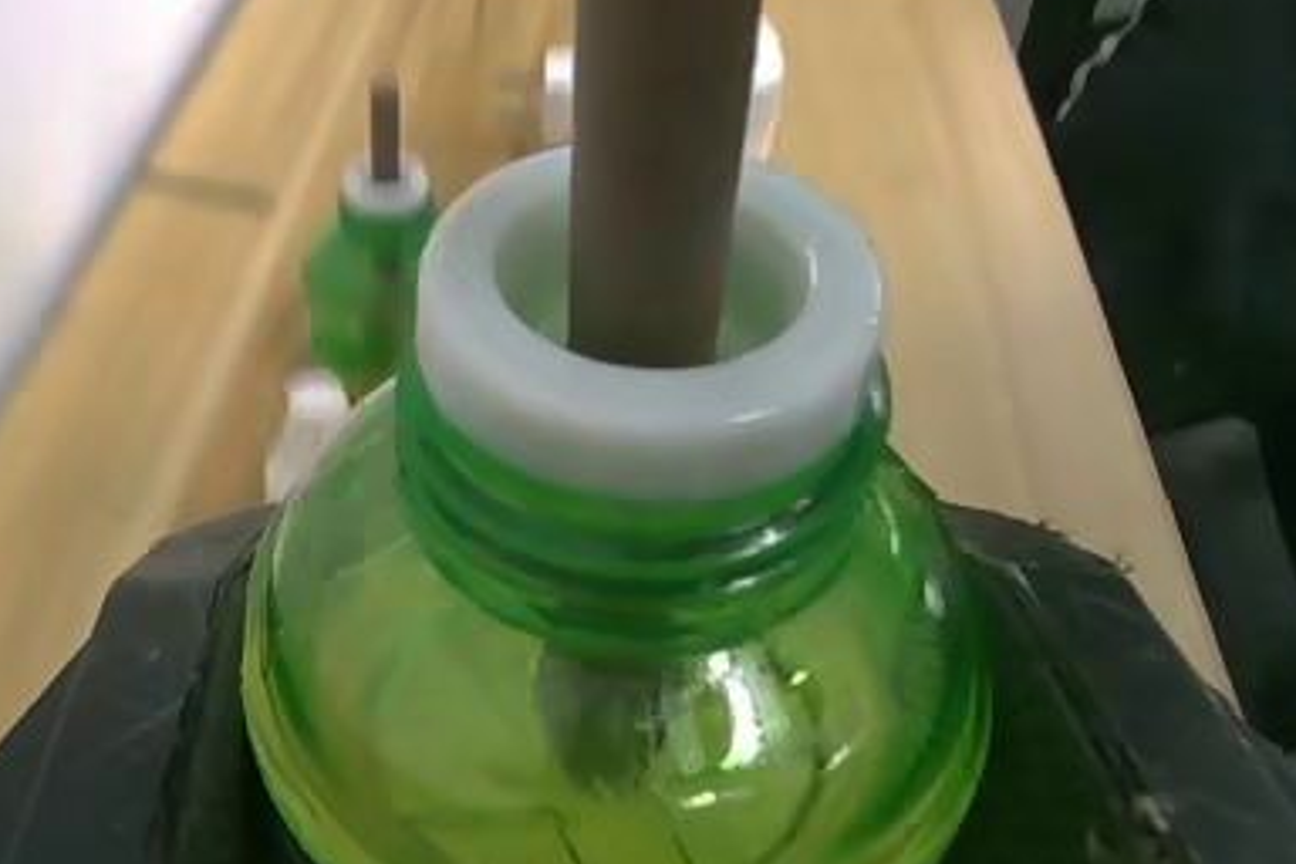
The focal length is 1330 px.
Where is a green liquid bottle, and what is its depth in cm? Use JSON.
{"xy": [619, 690], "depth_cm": 6.5}
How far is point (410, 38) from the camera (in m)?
0.473
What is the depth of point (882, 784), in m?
0.068
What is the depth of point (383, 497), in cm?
7.0
